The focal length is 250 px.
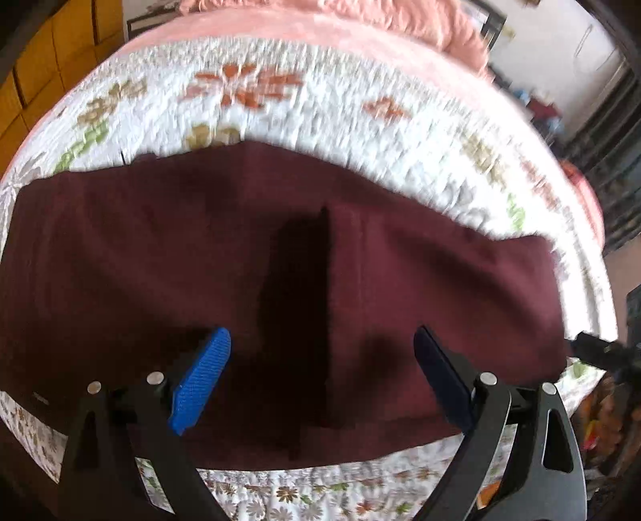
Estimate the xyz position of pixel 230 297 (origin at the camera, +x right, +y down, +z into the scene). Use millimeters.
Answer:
(-52, 19, 132)

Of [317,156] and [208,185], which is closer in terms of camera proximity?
[208,185]

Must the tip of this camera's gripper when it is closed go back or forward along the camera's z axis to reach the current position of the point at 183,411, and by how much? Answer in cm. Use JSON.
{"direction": "back", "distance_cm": 7.2}

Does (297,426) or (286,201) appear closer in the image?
(297,426)

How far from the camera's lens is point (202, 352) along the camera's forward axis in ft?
0.277

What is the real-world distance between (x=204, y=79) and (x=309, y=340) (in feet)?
1.090

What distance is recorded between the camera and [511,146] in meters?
0.410

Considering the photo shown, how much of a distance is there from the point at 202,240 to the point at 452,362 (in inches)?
5.86

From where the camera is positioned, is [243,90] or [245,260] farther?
[243,90]

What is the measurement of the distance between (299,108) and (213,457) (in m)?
0.315

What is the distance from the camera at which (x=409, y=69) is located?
16.73 inches

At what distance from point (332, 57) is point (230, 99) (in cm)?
26.2

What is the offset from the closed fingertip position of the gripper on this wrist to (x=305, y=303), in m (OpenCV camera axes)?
(-0.009, -0.012, 0.009)

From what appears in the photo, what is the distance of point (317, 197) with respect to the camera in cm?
16.6

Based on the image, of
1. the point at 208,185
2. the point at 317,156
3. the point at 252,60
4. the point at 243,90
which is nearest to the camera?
the point at 208,185

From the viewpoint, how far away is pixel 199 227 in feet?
0.469

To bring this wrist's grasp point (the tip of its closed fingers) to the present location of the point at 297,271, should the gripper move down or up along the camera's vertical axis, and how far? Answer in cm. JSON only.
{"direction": "up", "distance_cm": 3.0}

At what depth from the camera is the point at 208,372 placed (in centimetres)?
8.5

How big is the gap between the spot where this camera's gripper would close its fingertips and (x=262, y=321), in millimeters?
33

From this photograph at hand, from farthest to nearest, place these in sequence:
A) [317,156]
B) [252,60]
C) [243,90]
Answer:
1. [252,60]
2. [243,90]
3. [317,156]

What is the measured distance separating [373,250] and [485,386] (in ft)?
0.341

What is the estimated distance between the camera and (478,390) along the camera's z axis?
0.205 feet

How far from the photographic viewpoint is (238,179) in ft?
0.504

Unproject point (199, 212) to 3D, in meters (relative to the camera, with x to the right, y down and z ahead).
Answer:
(-0.081, -0.034, 0.146)

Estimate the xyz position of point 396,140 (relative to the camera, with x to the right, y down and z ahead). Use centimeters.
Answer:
(8.7, -14.4, 25.2)

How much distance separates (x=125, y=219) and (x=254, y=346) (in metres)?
0.126

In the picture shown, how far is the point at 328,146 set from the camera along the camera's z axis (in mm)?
214
